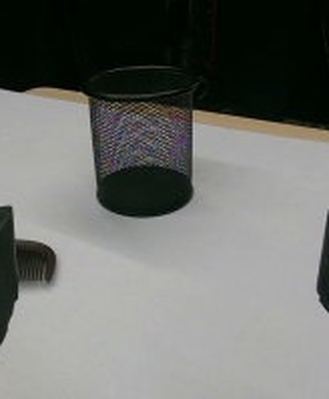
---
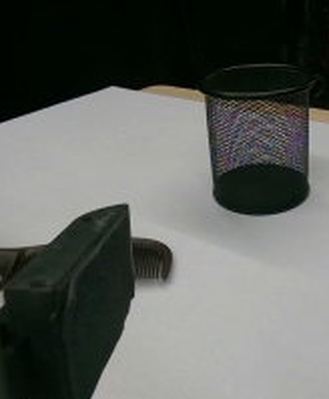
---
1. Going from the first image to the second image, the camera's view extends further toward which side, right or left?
left
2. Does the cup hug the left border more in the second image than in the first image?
no
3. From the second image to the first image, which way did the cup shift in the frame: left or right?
left
